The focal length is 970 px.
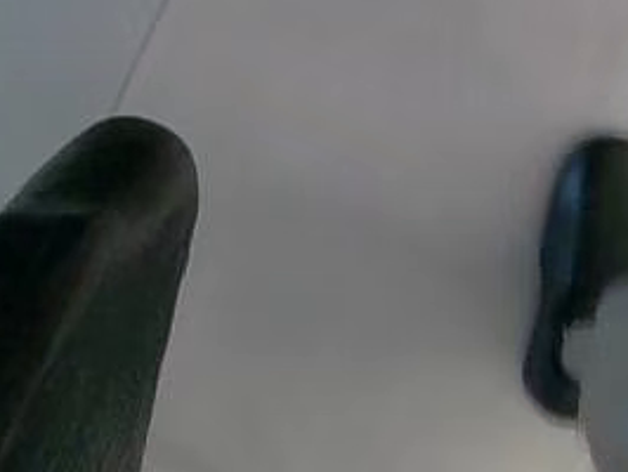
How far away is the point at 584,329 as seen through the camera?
1.941 ft

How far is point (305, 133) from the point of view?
64.7 centimetres

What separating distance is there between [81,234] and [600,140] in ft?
1.875

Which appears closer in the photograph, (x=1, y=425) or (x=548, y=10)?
(x=1, y=425)

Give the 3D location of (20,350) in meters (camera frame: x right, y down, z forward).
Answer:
(-0.019, 0.007, 0.068)

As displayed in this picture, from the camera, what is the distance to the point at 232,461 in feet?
2.277

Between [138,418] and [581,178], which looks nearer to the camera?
[138,418]

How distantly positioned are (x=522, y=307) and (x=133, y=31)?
0.320m

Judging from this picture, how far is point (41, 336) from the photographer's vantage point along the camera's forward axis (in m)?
0.070

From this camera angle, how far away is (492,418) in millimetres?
665

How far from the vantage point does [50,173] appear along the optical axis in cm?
9.8

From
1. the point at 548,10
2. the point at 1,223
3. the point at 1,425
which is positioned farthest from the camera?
the point at 548,10

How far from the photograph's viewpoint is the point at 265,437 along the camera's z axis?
68.8 cm

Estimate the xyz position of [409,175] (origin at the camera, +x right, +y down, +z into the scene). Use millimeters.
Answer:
(64, -40, 640)

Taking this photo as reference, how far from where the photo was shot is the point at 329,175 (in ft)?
2.129

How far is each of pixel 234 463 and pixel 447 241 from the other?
214mm

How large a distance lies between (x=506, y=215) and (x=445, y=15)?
0.139 metres

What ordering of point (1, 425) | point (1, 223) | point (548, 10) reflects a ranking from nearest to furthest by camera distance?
point (1, 425), point (1, 223), point (548, 10)

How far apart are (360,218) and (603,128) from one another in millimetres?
173

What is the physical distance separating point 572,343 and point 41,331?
565mm

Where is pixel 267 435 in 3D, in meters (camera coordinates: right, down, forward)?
(-0.030, 0.136, 0.688)

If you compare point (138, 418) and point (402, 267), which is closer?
point (138, 418)

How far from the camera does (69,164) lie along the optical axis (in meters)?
0.099
